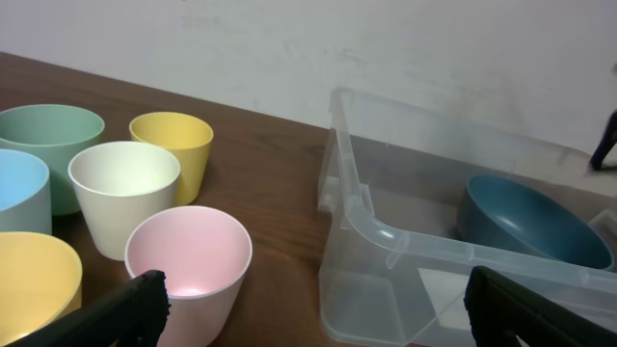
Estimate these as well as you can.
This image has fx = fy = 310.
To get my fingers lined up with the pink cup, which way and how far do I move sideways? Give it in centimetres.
It's 9.2 cm to the left.
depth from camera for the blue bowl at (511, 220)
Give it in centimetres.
Somewhere near 43.1 cm.
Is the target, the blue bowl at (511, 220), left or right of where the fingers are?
For the blue bowl at (511, 220), it's right.
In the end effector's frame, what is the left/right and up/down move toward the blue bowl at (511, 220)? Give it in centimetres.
It's 27.8 cm to the right and 17.5 cm down.
